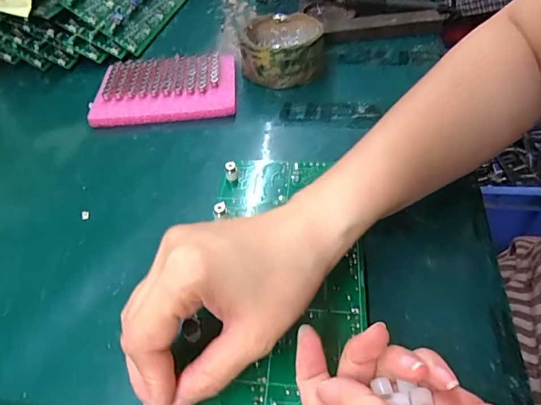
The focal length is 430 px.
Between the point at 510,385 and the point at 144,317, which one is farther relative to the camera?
the point at 510,385

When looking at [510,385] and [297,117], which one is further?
[297,117]

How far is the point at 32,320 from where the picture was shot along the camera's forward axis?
10.72 inches

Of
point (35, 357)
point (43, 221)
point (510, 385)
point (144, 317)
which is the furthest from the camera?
point (43, 221)

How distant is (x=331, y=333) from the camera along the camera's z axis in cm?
24.9

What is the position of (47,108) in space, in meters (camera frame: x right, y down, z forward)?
(-0.255, -0.107, 0.491)

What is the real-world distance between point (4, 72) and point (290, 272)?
483 millimetres

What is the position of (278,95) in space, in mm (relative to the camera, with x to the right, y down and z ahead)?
(9, -114, 454)

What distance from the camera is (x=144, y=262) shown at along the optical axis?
30.7 centimetres

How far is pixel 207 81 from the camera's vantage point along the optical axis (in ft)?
1.469

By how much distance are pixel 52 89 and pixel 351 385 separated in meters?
0.478

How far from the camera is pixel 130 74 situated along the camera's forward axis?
463 millimetres

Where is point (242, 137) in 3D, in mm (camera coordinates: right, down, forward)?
(-27, -62, 404)

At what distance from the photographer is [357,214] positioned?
23.2cm

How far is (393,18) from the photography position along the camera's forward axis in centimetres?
52.0

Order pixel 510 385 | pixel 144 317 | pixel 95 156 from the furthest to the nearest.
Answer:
pixel 95 156 > pixel 510 385 > pixel 144 317

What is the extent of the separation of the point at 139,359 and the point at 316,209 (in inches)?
4.55

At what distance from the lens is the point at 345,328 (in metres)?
0.251

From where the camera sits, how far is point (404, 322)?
0.262m

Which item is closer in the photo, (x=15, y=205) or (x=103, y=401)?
(x=103, y=401)

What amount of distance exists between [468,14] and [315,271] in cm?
104.2

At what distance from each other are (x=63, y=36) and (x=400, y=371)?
502 millimetres

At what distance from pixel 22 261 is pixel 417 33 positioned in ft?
1.560
